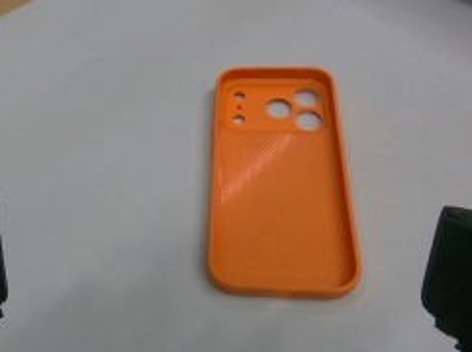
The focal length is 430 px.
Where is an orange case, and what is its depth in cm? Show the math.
Pixel: (283, 227)
Edges: (212, 182), (347, 182)
Apparent size = 347 − 212 = 135 px
Actual size ≈ 7.7 cm
Distance = focal length × actual size / apparent size = 430 × 7.7 / 135 = 24.5 cm
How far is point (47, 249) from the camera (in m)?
0.235
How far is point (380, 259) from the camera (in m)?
0.218
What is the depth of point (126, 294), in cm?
21.8
